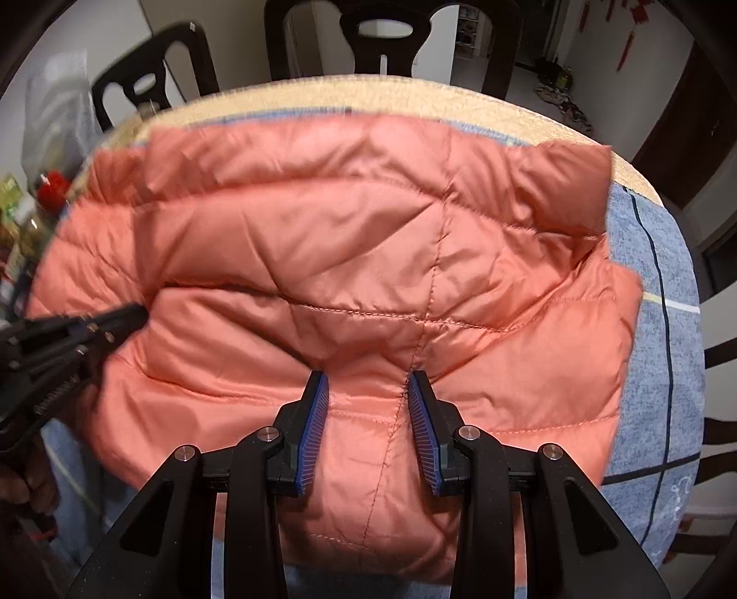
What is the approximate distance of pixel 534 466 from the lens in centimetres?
6.1

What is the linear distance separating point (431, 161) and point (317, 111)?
203mm

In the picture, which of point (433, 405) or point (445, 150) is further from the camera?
point (445, 150)

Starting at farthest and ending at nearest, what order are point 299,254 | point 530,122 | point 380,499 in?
point 530,122, point 299,254, point 380,499

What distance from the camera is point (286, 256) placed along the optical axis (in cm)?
11.0

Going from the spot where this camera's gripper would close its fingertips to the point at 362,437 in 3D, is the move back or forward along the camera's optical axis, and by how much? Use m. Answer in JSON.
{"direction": "back", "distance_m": 0.028}

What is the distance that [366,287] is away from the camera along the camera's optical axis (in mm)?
112

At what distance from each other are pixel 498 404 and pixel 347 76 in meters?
0.400

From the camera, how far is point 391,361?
11.7cm

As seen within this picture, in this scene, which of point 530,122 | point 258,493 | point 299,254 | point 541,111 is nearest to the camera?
point 258,493

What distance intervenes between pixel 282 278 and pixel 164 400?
0.085m

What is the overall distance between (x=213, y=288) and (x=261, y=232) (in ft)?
0.119

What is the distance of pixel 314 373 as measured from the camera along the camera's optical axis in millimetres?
112

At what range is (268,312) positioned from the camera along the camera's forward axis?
0.116 metres

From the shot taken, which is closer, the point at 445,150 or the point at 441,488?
the point at 441,488

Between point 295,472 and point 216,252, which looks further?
point 216,252

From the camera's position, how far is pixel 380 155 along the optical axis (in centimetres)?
11.2

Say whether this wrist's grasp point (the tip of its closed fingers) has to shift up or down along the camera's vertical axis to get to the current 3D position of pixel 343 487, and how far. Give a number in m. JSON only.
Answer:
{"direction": "down", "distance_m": 0.026}

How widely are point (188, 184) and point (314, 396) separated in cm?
12.2

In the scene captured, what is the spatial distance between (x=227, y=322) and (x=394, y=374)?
0.078 m

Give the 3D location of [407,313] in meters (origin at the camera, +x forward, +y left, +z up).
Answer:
(0.112, -0.016, -0.002)

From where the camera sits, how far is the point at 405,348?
114 mm

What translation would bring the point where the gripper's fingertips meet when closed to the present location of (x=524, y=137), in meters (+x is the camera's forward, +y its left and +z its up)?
(0.104, -0.171, 0.223)

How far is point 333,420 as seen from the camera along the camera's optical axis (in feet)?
0.353

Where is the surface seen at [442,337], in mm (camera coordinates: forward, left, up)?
(114, -31, -12)

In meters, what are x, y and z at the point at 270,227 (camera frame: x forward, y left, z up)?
(0.111, 0.040, 0.034)

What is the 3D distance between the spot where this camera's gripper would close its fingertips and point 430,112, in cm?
28.0
